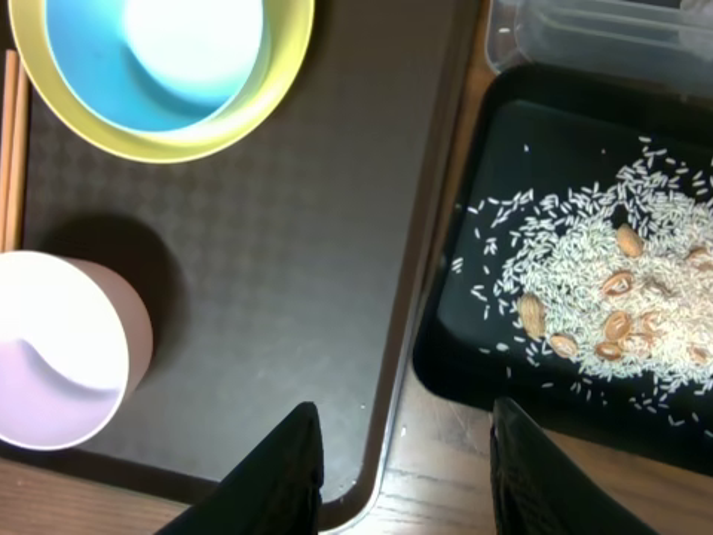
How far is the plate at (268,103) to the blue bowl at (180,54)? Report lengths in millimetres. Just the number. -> 65
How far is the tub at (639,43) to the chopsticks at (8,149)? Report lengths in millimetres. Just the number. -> 394
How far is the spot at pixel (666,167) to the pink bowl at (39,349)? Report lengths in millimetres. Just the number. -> 423
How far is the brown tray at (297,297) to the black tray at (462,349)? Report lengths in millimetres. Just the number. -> 111
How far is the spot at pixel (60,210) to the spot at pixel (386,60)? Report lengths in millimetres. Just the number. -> 236
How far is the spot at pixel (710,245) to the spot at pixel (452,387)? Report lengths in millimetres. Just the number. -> 174
